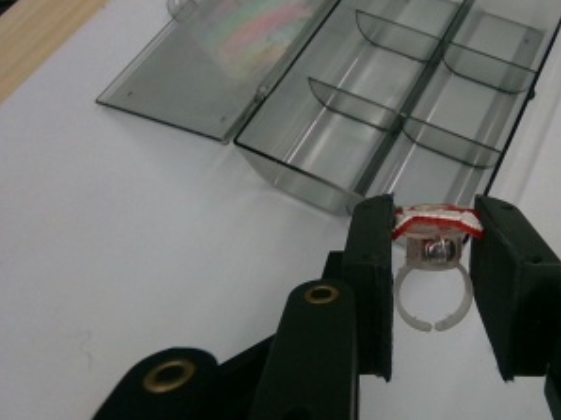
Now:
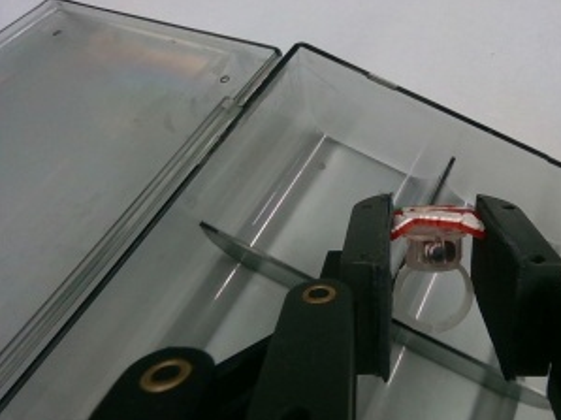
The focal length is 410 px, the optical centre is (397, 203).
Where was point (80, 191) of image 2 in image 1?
[286, 19]
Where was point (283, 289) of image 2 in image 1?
[391, 56]
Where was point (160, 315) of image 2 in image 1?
[334, 67]
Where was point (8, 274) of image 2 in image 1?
[263, 54]
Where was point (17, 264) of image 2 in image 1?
[266, 50]
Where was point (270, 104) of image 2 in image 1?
out of view
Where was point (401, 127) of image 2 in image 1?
out of view
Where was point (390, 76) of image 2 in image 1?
out of view
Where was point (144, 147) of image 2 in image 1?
out of view
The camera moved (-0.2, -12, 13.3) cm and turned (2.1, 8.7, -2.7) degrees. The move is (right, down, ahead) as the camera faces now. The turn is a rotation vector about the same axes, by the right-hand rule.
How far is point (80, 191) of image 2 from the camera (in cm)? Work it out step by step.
Match in image 1: (286, 19)
Lens distortion: small
Without the rotation = (286, 19) rotated by (-2.1, -8.7, 2.7) degrees = (227, 21)
Disparity in y = 21 - 191 = -170 px
Pixels from centre = 21 - 203 = -182 px
Depth = (focal length * move down - pixels from centre * move ahead) / disparity = (410 * (-12) - (-182) * 13.3) / (-170) = (-4920 - (-2420.6)) / (-170) = -2499.4 / (-170) = 14.7 cm
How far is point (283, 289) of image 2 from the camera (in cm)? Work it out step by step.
Match in image 1: (391, 56)
Lens distortion: small
Without the rotation = (391, 56) rotated by (-2.1, -8.7, 2.7) degrees = (335, 69)
Disparity in y = 69 - 289 = -220 px
Pixels from centre = 69 - 203 = -134 px
Depth = (focal length * move down - pixels from centre * move ahead) / disparity = (410 * (-12) - (-134) * 13.3) / (-220) = (-4920 - (-1782.2)) / (-220) = -3137.8 / (-220) = 14.3 cm
